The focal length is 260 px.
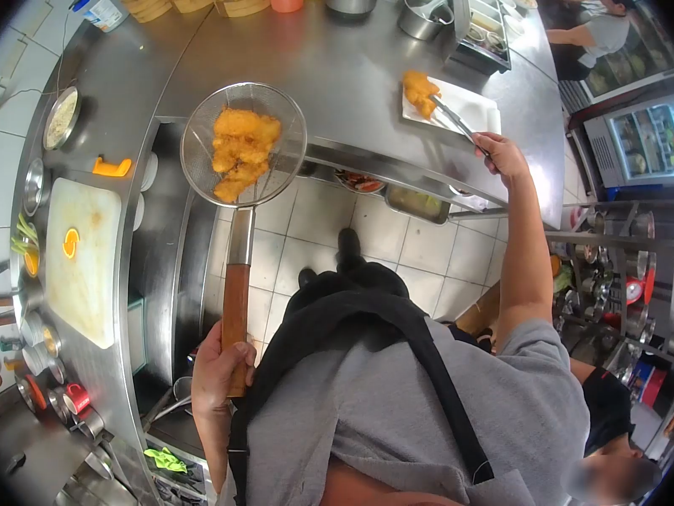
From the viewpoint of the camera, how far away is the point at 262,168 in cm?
43.4

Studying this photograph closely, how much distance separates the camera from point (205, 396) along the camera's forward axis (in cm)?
28.0

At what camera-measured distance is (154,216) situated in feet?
2.516

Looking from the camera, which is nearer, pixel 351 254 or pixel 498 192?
pixel 498 192

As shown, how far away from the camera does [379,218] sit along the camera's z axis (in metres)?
1.325

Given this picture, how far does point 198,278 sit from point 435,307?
1261 mm

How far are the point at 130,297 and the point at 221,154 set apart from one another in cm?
76.8

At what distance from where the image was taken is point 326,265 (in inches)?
52.65

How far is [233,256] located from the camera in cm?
38.6

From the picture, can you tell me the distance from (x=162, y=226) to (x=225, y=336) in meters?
0.692

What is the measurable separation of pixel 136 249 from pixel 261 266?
0.679m

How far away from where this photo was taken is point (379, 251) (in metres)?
1.337

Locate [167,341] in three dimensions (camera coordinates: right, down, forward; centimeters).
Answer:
(-66.6, 34.7, 81.7)

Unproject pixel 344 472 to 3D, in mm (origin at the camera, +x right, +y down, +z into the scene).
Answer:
(6, 163, 140)

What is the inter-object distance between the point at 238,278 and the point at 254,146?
0.233 m

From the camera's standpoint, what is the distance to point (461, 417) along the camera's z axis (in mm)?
150

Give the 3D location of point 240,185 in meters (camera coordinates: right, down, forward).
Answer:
(-0.170, -0.118, 0.425)

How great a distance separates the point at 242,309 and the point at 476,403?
318mm

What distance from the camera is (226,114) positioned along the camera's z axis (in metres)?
0.366
